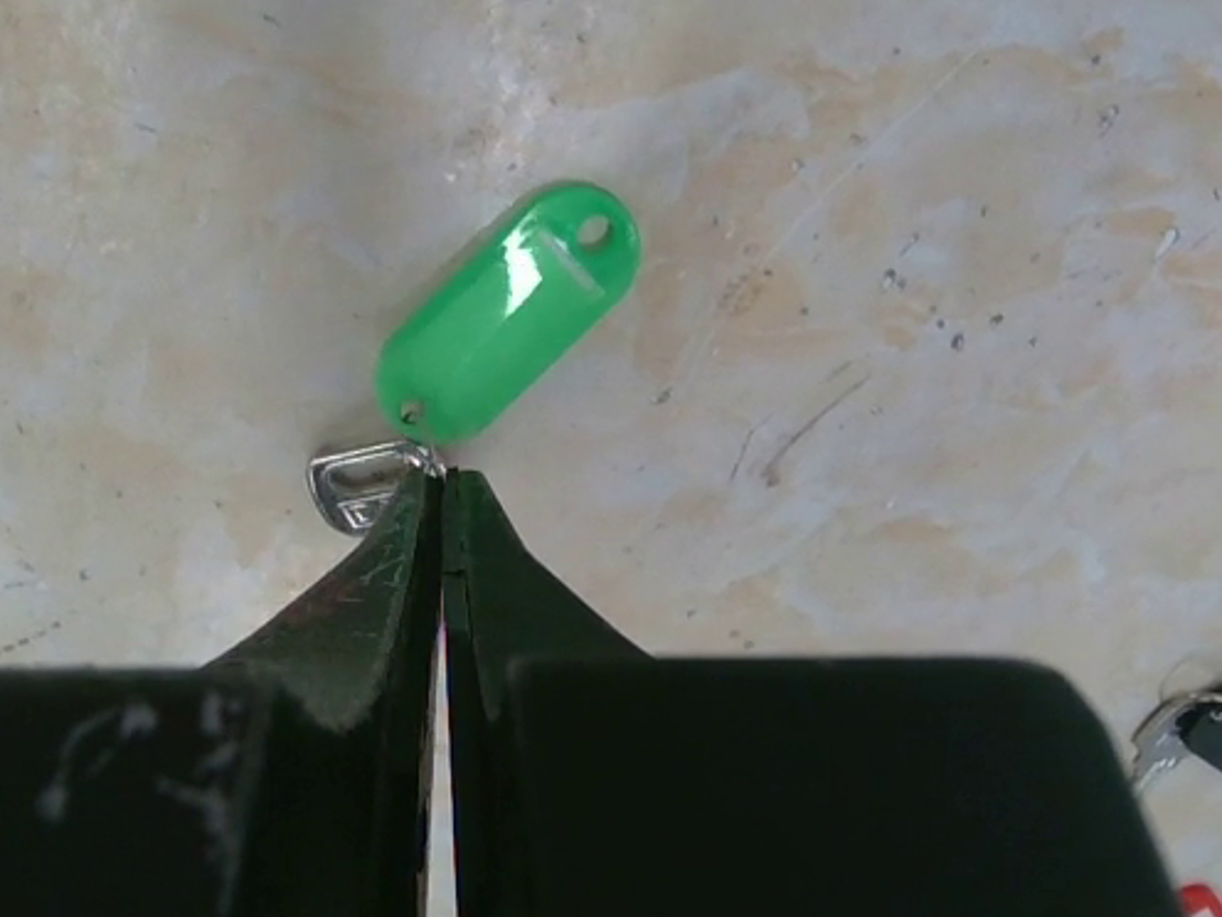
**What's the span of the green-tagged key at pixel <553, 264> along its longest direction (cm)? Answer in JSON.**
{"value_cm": 5.0}

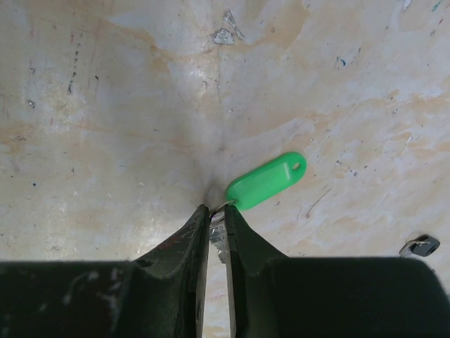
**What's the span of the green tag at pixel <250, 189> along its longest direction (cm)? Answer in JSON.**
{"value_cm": 4.8}

